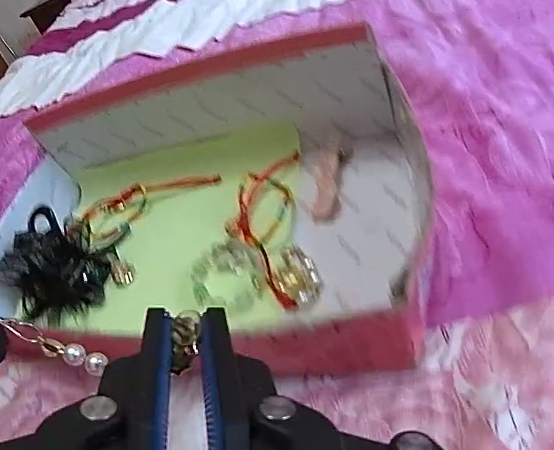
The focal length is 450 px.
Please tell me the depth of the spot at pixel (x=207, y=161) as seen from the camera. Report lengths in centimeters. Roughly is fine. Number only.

31

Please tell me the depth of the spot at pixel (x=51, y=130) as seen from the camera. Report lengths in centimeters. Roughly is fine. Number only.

31

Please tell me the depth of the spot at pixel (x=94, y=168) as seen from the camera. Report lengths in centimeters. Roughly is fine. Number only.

34

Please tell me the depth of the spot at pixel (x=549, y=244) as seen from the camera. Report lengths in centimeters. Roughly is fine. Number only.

19

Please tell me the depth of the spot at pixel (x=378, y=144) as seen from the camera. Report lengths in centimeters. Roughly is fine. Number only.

28

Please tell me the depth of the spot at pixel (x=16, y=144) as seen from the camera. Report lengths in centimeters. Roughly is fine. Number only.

50

